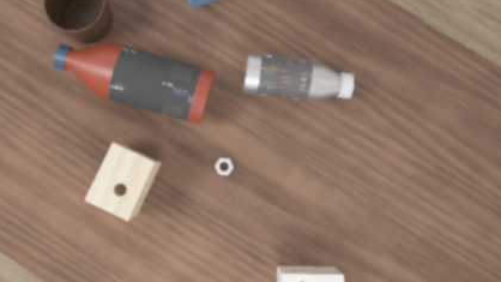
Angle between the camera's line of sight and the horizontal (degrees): 84
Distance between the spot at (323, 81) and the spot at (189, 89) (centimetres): 15.8
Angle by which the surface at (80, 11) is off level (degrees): 0
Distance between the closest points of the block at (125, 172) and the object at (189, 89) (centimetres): 4.8
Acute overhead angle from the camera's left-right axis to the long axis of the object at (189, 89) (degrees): 15
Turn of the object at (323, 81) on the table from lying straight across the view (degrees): 7
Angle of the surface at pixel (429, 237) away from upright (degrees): 90
